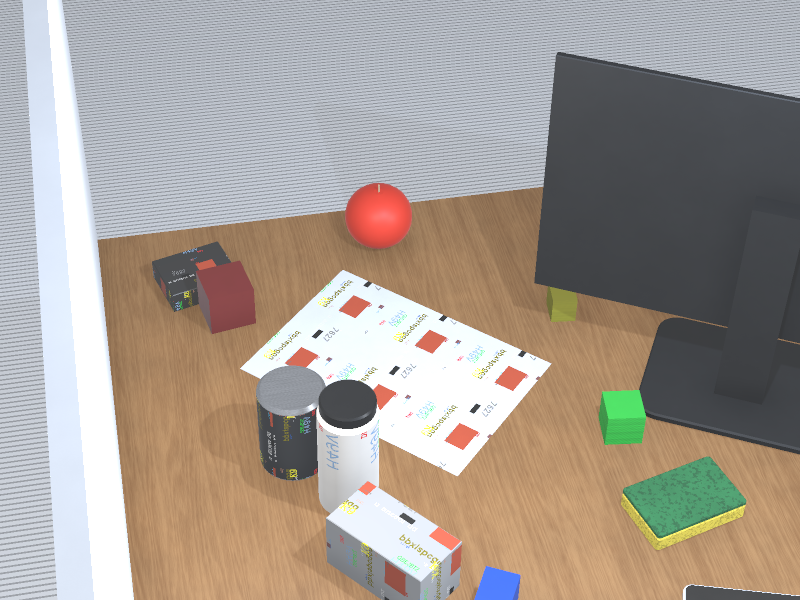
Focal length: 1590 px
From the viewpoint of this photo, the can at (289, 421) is 1.65m away.
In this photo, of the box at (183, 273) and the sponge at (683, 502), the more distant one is the box.
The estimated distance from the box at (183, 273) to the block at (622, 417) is 0.56m.
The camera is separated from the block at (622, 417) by 1.74m.
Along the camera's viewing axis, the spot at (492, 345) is 1.88m out.
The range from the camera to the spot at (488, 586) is 1.58m.
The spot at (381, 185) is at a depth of 1.98m.
